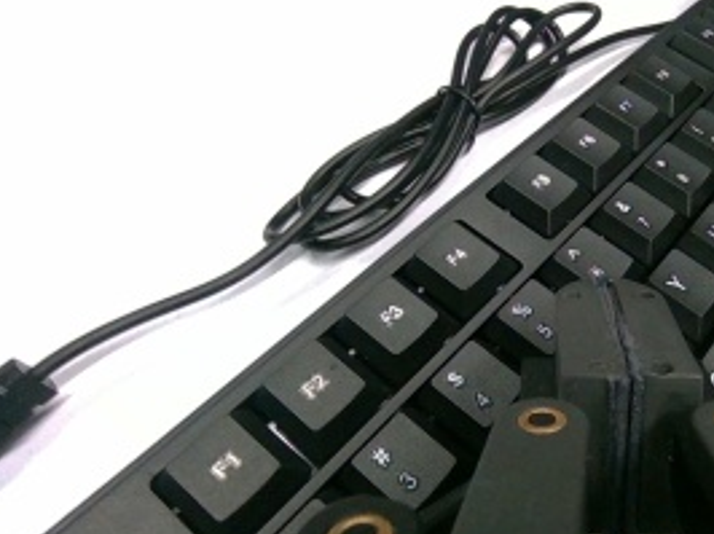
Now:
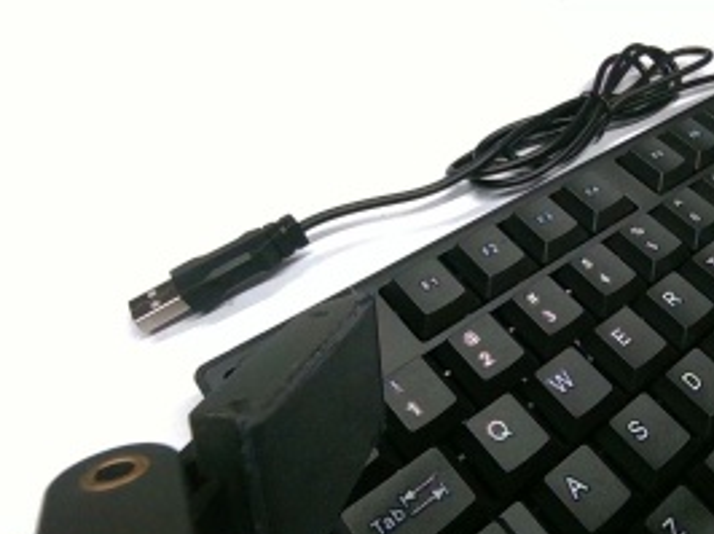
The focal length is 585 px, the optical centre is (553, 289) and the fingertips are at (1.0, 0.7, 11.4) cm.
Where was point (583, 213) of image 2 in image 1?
[447, 293]
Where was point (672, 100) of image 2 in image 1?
[558, 78]
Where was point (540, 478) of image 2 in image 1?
out of view
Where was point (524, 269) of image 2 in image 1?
[365, 407]
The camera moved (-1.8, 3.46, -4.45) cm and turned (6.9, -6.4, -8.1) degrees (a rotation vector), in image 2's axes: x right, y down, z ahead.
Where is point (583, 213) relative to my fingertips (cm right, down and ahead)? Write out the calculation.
In image 1: (447, 293)
Lens distortion: small
Without the rotation = (447, 293) rotated by (-6.9, 6.4, 8.1) degrees = (508, 353)
Disparity in y = 353 − 213 = 140 px
Pixels from centre = 353 − 289 = 64 px
Depth = (focal length × move down − pixels from centre × move ahead) / disparity = (585 × 3.46 − 64 × (-4.45)) / 140 = (2024.1 − (-284.8)) / 140 = 2308.9 / 140 = 16.5 cm
Right of the camera = (x − centre x) × depth / focal length = (583 − 553) × 16.5 / 585 = 0.8 cm
Down from the camera = (y − centre y) × depth / focal length = (213 − 289) × 16.5 / 585 = -2.1 cm
Offset = (right, down, depth) − fingertips = (0.8, -2.1, 16.5) − (1.0, 0.7, 11.4) = (-0.2, -2.8, 5.1) cm
Would closing now pinch that exact spot? no
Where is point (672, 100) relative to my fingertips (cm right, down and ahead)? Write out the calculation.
In image 1: (558, 78)
Lens distortion: small
Without the rotation = (558, 78) rotated by (-6.9, 6.4, 8.1) degrees = (646, 160)
Disparity in y = 160 − 100 = 60 px
Pixels from centre = 160 − 289 = -129 px
Depth = (focal length × move down − pixels from centre × move ahead) / disparity = (585 × 3.46 − (-129) × (-4.45)) / 60 = (2024.1 − 574.05) / 60 = 1450.05 / 60 = 24.2 cm
Right of the camera = (x − centre x) × depth / focal length = (672 − 553) × 24.2 / 585 = 4.9 cm
Down from the camera = (y − centre y) × depth / focal length = (100 − 289) × 24.2 / 585 = -7.8 cm
Offset = (right, down, depth) − fingertips = (4.9, -7.8, 24.2) − (1.0, 0.7, 11.4) = (3.9, -8.5, 12.8) cm
Would closing now pinch that exact spot? no
